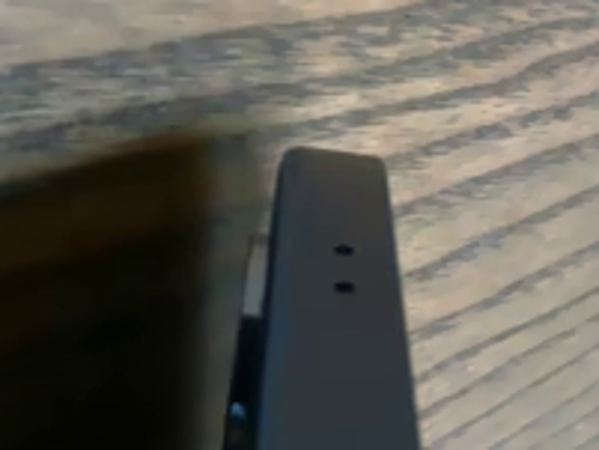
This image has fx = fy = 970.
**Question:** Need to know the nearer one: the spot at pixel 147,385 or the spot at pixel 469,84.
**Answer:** The spot at pixel 147,385, by the look of it.

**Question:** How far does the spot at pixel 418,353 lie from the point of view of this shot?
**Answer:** I'd say 4.8in.

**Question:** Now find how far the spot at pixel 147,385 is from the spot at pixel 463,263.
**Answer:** Close to 2.0in.

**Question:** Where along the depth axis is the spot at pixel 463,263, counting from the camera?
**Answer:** 4.8in from the camera.

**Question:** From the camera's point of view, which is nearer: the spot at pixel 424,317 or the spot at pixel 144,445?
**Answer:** That would be the spot at pixel 144,445.

